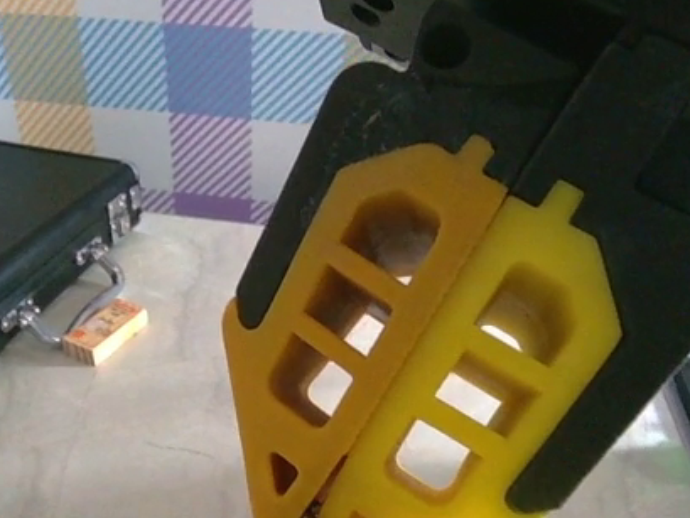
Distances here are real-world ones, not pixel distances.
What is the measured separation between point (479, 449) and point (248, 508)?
0.304 m

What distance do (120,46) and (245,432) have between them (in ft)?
2.106

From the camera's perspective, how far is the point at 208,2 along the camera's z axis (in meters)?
0.624

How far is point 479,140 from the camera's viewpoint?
0.080 meters

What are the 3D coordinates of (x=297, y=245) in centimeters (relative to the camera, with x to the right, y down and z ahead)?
(-0.6, -0.2, 8.8)

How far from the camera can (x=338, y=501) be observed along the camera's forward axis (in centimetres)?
8.9

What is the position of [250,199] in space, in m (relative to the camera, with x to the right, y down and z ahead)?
(-0.103, -0.063, 0.719)

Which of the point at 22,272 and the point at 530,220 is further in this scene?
the point at 22,272

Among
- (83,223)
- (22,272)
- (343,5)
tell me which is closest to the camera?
(343,5)

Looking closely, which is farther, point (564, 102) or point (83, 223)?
point (83, 223)

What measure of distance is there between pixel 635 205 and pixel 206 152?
65.6cm

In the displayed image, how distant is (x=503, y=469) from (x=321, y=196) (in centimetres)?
4.1

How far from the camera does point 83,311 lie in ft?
1.584

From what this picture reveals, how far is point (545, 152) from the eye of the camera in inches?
3.04

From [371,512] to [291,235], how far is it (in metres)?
0.039

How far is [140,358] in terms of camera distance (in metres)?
0.456

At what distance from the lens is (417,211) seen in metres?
0.086

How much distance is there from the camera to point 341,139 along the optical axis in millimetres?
86

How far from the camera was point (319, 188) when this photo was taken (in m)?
0.087

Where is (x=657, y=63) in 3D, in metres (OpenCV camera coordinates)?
(0.033, -0.020, 0.075)

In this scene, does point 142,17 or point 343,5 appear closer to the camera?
point 343,5

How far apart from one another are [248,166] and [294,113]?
7.6 cm

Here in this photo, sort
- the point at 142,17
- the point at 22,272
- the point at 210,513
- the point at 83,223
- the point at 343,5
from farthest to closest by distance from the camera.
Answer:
1. the point at 142,17
2. the point at 83,223
3. the point at 22,272
4. the point at 210,513
5. the point at 343,5
